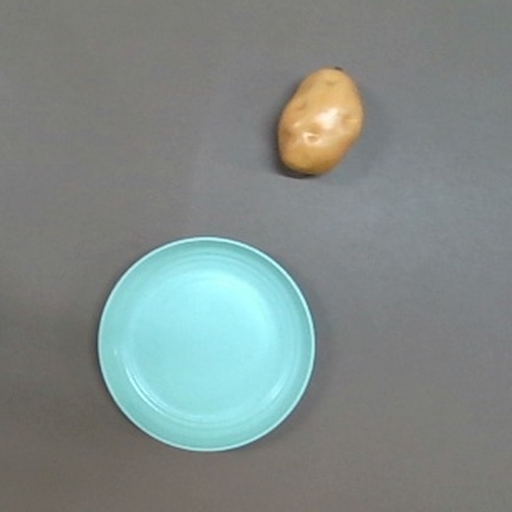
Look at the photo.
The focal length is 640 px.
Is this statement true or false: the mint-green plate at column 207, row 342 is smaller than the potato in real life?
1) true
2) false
2)
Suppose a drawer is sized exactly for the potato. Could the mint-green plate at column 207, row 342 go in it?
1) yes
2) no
2)
